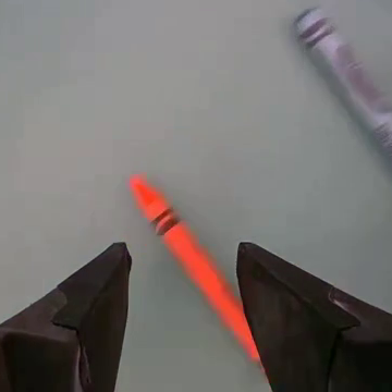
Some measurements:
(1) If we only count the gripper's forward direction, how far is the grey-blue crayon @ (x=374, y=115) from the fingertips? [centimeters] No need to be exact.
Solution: roughly 3 centimeters
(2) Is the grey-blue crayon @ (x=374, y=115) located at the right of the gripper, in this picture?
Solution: yes
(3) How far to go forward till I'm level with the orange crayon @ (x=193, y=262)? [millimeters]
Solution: roughly 14 millimeters
